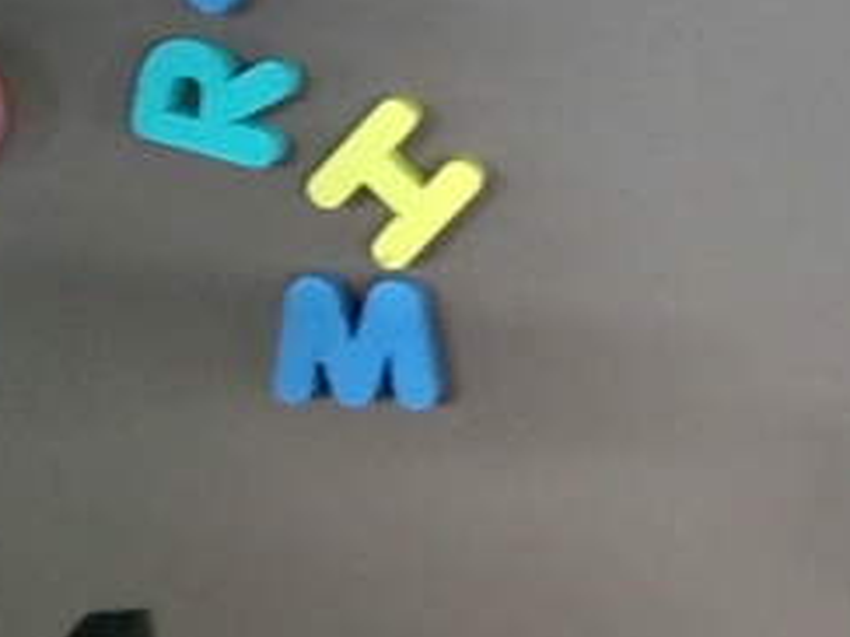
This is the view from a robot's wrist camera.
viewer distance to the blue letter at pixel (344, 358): 31 centimeters.
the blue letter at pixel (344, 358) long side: 4 centimeters.
